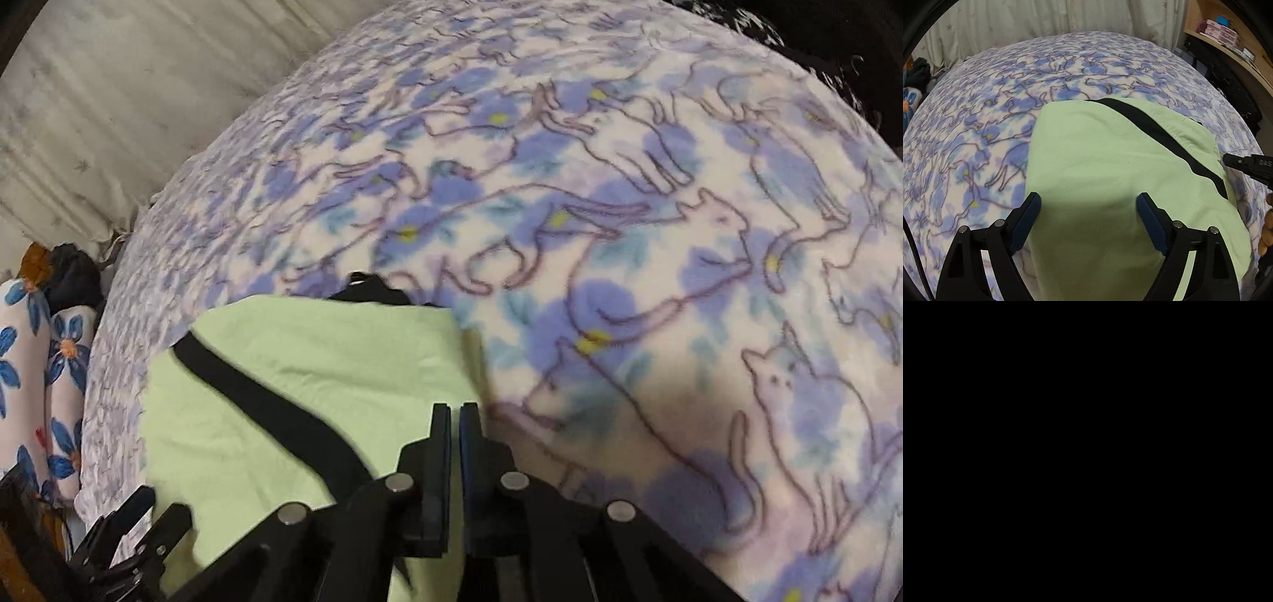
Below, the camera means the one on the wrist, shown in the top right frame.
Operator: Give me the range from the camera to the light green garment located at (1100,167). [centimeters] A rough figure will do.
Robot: Roughly 12 cm.
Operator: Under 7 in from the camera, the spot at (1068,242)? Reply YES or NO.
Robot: YES.
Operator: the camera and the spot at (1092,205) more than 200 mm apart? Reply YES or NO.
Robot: NO.
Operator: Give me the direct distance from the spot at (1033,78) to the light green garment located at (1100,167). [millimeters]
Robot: Roughly 298 mm.
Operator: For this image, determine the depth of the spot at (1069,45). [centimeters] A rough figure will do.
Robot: Roughly 46 cm.
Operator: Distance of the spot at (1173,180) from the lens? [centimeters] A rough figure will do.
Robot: Roughly 13 cm.
